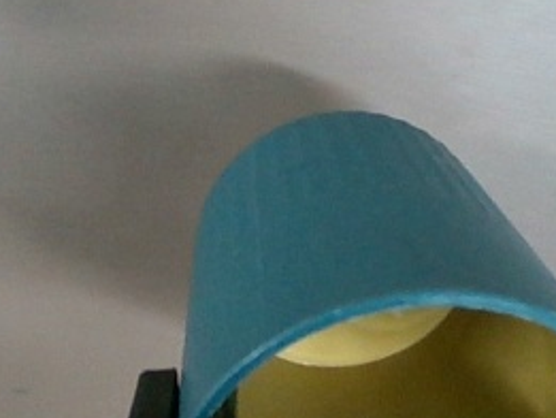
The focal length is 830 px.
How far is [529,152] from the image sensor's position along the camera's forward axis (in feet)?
0.907

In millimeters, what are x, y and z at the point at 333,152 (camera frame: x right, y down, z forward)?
(11, -12, 171)

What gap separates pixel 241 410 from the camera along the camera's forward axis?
207 mm

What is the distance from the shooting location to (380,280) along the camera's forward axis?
12.1 cm

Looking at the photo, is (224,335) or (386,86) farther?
(386,86)

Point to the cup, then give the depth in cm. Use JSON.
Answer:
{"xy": [378, 237], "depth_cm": 13.3}

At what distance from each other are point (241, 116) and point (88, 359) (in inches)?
4.19

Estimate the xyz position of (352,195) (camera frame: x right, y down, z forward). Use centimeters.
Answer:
(1.3, -0.3, 14.9)

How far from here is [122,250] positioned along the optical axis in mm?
294

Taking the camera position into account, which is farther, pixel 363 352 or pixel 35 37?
pixel 35 37

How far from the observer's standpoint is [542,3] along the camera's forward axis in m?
0.264

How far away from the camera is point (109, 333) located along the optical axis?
0.303 metres

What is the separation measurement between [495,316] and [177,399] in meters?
0.084

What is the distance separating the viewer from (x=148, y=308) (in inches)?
11.79

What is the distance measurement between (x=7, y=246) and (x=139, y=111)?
0.230ft

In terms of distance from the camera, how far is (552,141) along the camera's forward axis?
27.5 cm

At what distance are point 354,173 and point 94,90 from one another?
14.8 centimetres

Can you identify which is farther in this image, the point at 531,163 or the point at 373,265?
the point at 531,163
